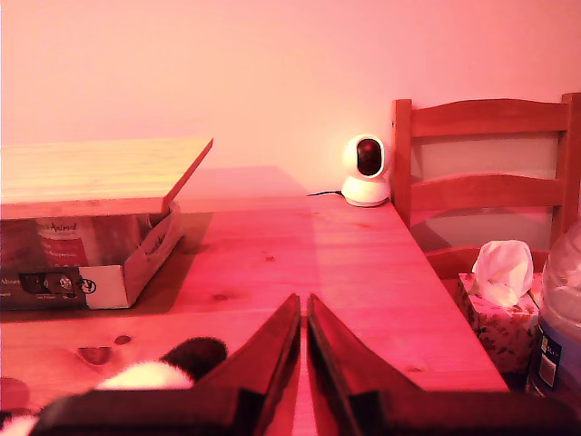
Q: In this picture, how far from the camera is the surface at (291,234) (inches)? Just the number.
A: 24.5
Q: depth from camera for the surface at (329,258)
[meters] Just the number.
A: 0.553
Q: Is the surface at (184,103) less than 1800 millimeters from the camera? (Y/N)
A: Y
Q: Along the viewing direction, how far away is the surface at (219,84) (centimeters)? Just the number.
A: 73.8
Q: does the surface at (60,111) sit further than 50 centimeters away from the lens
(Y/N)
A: Y
